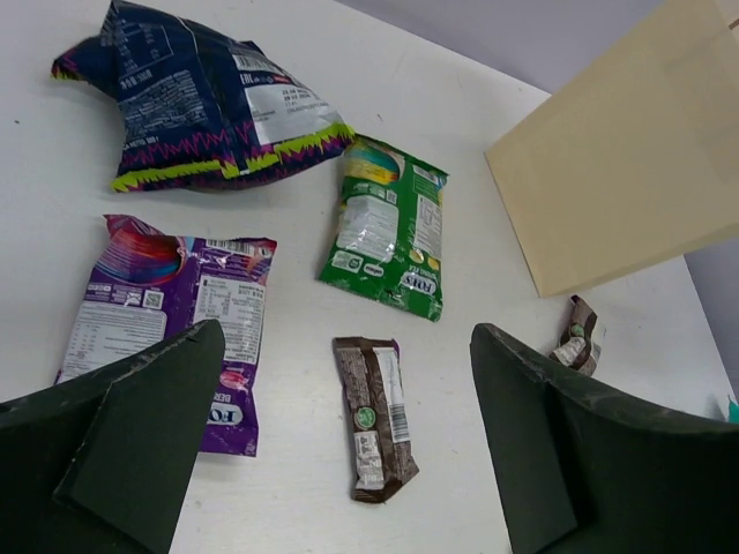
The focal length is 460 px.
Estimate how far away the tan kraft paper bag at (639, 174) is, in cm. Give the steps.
Real size: about 20.9 cm
Edges: (598, 59), (669, 258)
Apparent size = sqrt((669 - 598)^2 + (258 - 59)^2) = 211 px
Distance = focal length * real size / apparent size = 460 * 20.9 / 211 = 45.6 cm
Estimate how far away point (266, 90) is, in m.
0.339
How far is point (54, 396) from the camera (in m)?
0.084
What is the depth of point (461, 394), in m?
0.445
